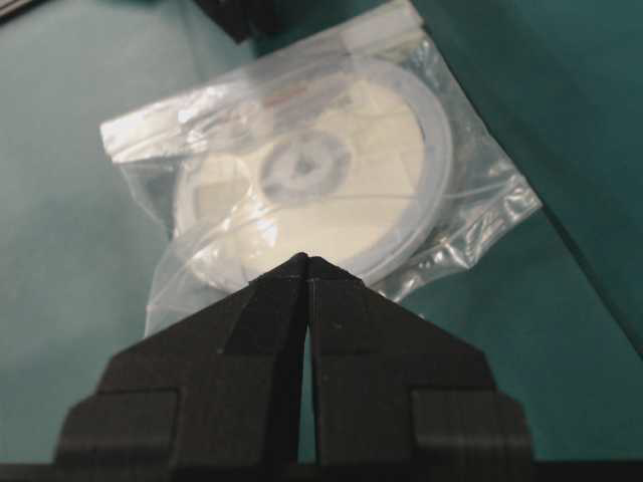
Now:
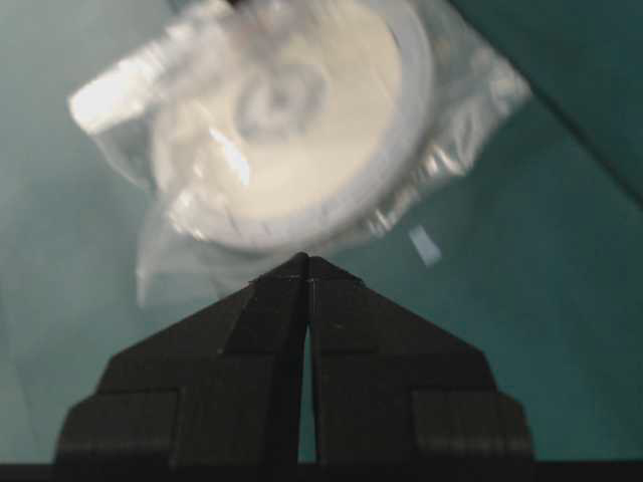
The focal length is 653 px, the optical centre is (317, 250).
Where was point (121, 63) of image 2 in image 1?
[153, 105]
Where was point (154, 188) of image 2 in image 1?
[173, 228]
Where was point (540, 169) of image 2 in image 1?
[538, 275]
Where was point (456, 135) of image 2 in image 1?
[465, 230]
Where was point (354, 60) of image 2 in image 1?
[380, 144]
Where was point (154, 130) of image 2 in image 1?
[180, 172]
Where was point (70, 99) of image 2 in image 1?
[101, 127]
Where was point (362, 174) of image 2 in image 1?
[373, 250]
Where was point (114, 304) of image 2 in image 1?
[115, 331]
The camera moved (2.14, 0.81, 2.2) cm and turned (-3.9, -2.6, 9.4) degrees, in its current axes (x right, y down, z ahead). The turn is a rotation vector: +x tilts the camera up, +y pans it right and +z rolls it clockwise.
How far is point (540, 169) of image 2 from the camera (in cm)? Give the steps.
Same point in image 1: (538, 275)
Lens distortion: small
With the camera's turn undone = (538, 275) rotated by (3.9, 2.6, -9.4) degrees = (569, 191)
Shift in x = 569 - 540 = 29 px
Pixels from centre = 569 - 317 = 252 px
Depth = (focal length · move right - pixels from centre · move ahead) / shift = (653 · 2.14 - 252 · 2.2) / 29 = (1397.42 - 554.4) / 29 = 843.02 / 29 = 29.1 cm
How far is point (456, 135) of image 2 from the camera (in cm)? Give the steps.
Same point in image 1: (465, 230)
Lens distortion: small
With the camera's turn undone = (465, 230) rotated by (3.9, 2.6, -9.4) degrees = (488, 158)
Shift in x = 488 - 456 = 32 px
Pixels from centre = 488 - 317 = 171 px
Depth = (focal length · move right - pixels from centre · move ahead) / shift = (653 · 2.14 - 171 · 2.2) / 32 = (1397.42 - 376.2) / 32 = 1021.22 / 32 = 31.9 cm
